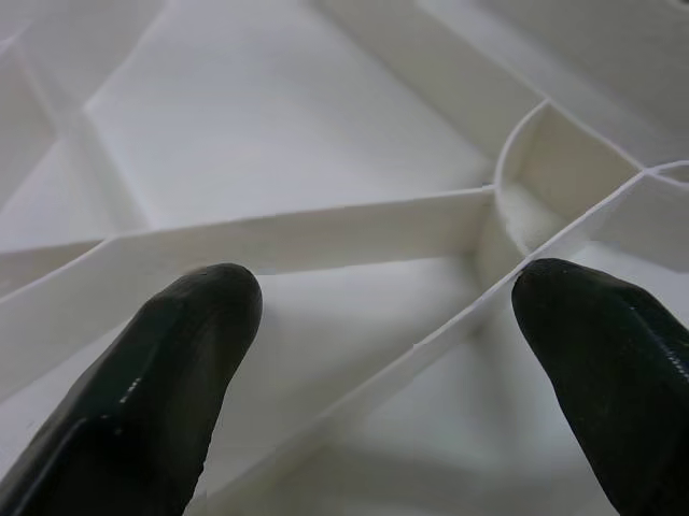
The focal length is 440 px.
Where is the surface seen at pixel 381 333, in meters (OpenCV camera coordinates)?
(0.009, 0.020, 0.114)

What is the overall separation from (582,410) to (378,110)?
0.395ft

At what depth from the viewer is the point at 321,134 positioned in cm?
15.7

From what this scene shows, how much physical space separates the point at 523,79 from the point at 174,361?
120 millimetres

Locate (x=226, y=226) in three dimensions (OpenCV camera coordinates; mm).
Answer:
(-30, -8, 110)

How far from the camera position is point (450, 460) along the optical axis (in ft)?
0.325

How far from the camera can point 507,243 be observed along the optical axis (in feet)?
0.344

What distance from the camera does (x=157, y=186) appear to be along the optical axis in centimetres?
14.8

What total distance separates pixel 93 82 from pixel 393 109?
12.0 cm

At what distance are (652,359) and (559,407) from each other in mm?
45

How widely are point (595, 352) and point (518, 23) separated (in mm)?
151

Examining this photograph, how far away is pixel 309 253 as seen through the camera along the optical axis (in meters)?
0.121

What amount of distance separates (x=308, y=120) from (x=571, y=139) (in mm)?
88

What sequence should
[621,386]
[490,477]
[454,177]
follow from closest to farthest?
[621,386] → [490,477] → [454,177]

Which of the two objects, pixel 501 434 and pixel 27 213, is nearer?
pixel 501 434

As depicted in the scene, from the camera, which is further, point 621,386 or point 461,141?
point 461,141

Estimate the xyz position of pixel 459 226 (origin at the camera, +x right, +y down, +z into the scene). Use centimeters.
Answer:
(3.0, -0.9, 11.8)

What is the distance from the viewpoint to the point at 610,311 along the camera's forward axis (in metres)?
0.069

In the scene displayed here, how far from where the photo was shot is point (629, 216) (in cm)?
11.5

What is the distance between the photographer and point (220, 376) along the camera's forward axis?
7.8cm

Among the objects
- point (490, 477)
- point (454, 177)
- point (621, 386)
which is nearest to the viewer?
point (621, 386)

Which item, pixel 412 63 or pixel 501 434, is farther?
pixel 412 63

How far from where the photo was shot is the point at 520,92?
0.127 metres
